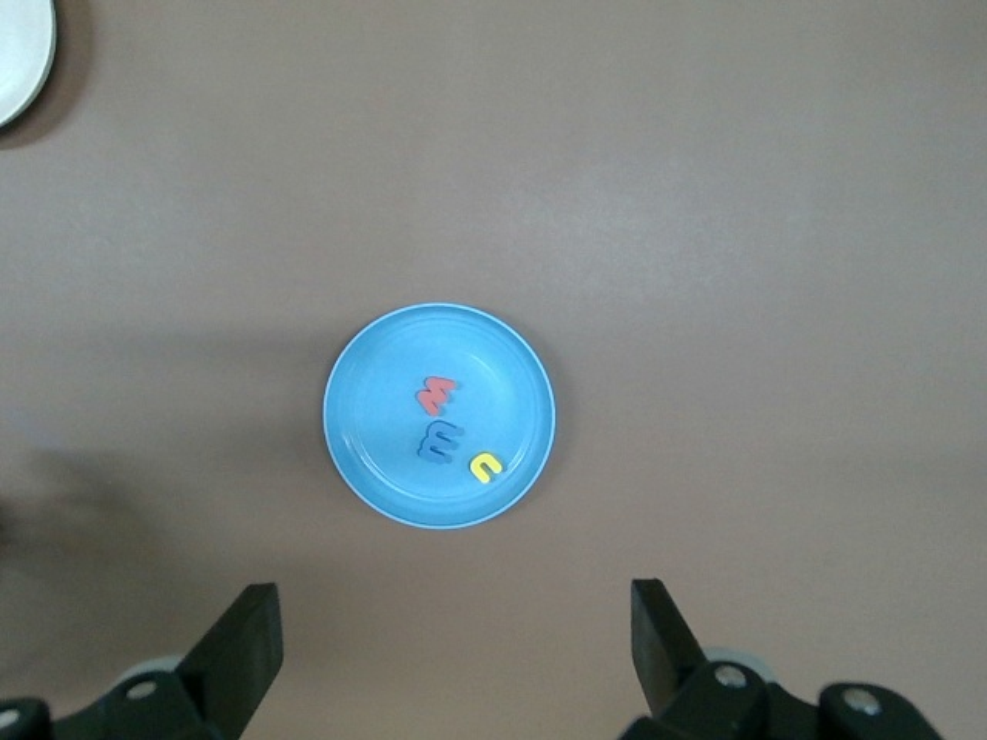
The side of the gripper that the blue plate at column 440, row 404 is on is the left.
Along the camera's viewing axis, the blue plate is fifty-three centimetres out.
